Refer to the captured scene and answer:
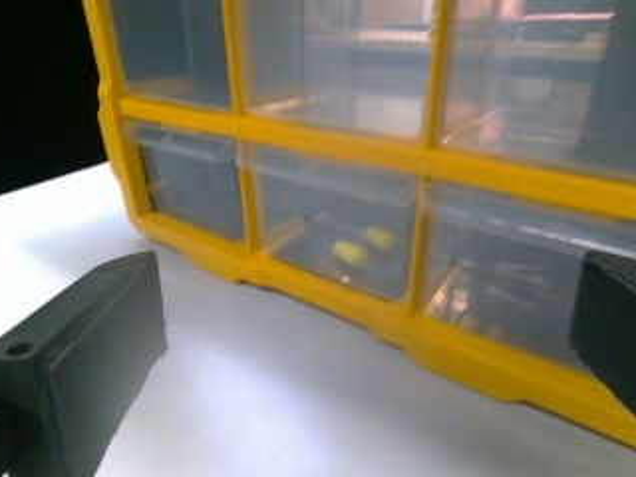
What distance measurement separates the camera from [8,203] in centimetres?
45.4

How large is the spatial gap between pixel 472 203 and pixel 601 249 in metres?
0.052

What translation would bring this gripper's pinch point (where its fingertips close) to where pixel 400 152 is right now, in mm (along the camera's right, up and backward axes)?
(27, 47, -89)

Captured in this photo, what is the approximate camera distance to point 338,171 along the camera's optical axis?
9.05 inches

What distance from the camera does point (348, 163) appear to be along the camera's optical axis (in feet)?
0.737

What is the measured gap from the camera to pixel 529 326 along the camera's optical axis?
0.669ft

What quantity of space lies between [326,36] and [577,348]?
17.9 centimetres

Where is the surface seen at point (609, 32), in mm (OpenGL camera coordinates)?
(100, 71, -145)

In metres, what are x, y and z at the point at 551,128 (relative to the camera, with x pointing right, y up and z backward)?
(0.092, 0.043, -0.167)

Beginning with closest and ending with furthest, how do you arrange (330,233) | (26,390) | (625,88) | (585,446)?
(26,390) → (625,88) → (585,446) → (330,233)

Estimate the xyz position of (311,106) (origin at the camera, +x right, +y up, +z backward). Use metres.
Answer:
(-0.004, 0.071, -0.233)

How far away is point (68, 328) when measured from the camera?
66 millimetres

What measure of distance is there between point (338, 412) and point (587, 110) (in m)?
0.171

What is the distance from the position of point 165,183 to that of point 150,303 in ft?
0.890

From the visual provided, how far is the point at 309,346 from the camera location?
254 millimetres

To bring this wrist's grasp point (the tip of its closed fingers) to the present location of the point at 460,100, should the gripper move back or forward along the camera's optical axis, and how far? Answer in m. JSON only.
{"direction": "forward", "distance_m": 0.071}

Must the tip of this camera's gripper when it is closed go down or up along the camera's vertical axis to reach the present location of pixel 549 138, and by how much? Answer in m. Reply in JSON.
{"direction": "up", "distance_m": 0.046}

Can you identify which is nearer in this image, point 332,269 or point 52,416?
point 52,416

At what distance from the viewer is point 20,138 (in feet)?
2.430

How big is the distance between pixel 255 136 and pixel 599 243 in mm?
180

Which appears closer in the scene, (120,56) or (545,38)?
(545,38)

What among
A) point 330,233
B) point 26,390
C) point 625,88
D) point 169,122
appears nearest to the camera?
point 26,390

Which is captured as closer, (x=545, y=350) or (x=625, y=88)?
(x=625, y=88)

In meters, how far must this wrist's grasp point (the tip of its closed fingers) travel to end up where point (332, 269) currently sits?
0.155

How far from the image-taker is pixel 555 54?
15.7cm

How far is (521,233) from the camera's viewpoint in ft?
0.577

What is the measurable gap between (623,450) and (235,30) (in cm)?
28.2
